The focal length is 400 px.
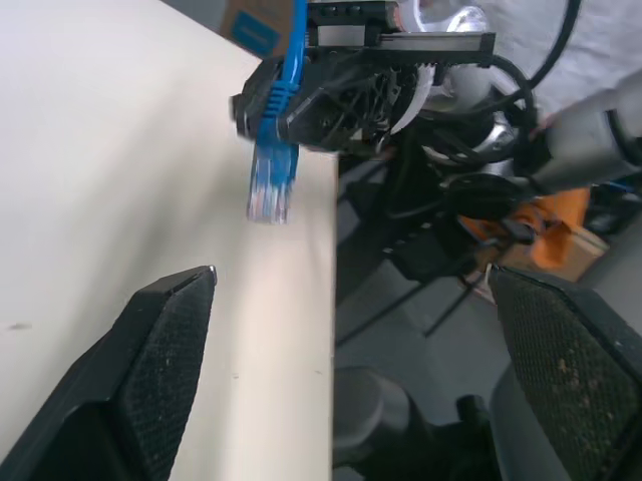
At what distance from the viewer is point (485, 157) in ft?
1.026

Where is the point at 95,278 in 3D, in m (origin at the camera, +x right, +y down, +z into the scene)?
(-0.129, 0.021, 0.225)

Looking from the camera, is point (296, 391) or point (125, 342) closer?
point (125, 342)

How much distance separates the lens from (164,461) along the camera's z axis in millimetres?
69

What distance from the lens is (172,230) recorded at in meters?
0.279

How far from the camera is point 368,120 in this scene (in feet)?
0.554

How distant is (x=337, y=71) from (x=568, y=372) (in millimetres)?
117

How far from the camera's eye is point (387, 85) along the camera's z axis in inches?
6.73

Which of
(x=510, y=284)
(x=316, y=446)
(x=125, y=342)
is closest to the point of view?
(x=125, y=342)

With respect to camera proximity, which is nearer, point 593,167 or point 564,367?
point 564,367

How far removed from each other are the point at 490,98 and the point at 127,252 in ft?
0.873

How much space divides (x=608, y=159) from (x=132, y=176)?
337 millimetres

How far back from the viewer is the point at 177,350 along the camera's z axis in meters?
0.075

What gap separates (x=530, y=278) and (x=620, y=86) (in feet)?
0.892

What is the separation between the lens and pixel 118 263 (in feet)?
0.787

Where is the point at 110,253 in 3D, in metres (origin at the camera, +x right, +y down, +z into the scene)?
(-0.129, 0.007, 0.241)

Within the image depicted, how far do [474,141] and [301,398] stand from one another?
22.9cm

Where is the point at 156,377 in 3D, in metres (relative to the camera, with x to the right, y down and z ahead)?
(-0.028, 0.023, 0.067)

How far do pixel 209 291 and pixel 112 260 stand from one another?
0.558 feet

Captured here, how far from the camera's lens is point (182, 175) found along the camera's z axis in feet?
1.063

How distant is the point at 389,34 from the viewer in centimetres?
15.9

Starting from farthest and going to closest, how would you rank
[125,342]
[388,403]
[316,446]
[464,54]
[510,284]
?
[388,403]
[316,446]
[464,54]
[510,284]
[125,342]

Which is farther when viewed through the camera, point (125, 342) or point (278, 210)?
point (278, 210)
